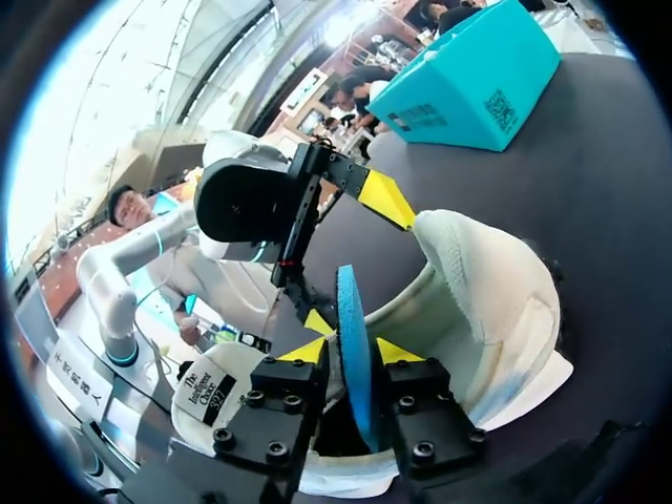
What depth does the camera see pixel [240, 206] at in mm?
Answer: Estimated at 155 mm.
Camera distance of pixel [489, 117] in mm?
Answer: Depth: 178 mm.
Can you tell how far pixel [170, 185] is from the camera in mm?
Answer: Somewhere near 4044 mm.
